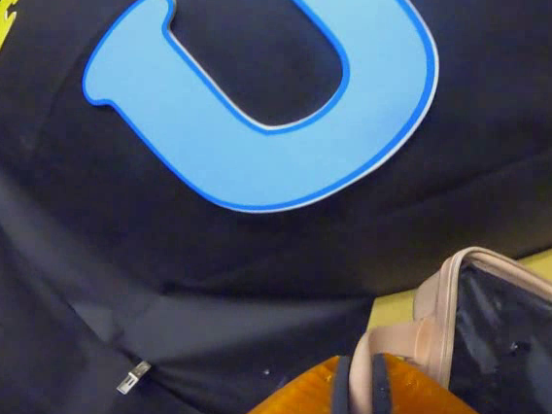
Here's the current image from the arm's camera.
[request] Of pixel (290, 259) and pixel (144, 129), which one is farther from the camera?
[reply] Pixel (290, 259)
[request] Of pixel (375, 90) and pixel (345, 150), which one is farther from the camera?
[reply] Pixel (345, 150)
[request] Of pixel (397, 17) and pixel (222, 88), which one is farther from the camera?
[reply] Pixel (222, 88)
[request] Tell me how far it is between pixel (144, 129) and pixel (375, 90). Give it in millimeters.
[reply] 241 mm
